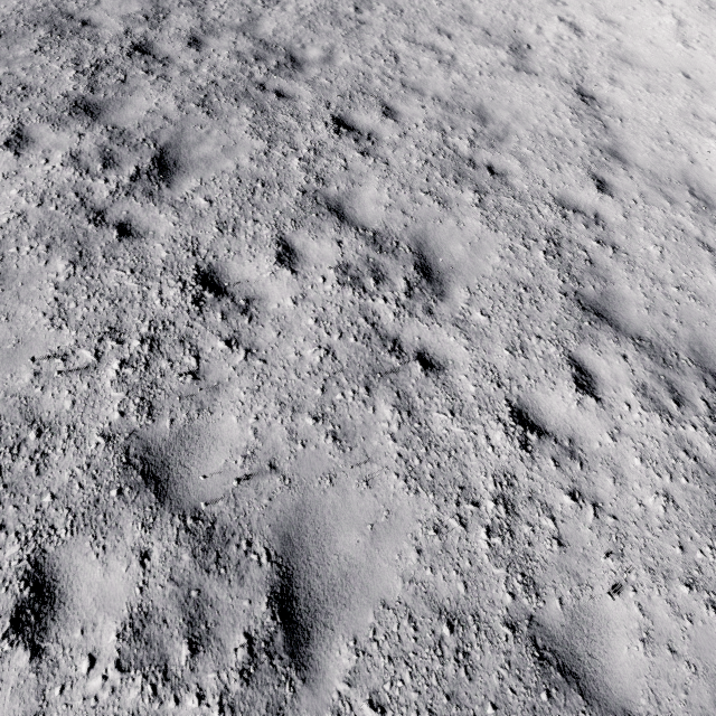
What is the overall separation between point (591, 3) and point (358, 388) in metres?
13.9

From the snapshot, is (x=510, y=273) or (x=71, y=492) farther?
(x=510, y=273)

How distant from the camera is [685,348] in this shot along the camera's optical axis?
4.96 metres

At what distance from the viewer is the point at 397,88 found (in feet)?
23.7

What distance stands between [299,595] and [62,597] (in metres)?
1.83

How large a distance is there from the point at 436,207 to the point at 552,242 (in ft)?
6.20

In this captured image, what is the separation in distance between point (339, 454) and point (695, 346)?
5.21 m

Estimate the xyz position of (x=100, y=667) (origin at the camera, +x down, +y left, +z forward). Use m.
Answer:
(2.28, 1.90, 2.64)

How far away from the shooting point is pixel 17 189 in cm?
454

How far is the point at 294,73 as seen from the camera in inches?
276

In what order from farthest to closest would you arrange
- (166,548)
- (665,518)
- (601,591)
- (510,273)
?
(510,273), (665,518), (601,591), (166,548)

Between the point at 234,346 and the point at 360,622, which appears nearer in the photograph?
the point at 360,622

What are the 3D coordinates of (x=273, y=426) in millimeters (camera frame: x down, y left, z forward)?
(706, 867, 3676)

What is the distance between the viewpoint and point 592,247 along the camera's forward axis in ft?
18.6

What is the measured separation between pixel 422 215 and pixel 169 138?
4062mm

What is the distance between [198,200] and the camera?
4.96 meters

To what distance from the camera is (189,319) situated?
4086 mm

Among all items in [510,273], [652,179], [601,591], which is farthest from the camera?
[652,179]

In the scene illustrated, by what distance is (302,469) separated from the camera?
3.54m

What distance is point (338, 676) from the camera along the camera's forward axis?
2.87 m

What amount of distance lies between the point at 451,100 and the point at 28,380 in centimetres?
835

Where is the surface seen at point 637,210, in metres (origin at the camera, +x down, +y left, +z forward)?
(-2.55, -4.84, 6.21)

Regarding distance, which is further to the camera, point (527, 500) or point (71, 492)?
point (527, 500)
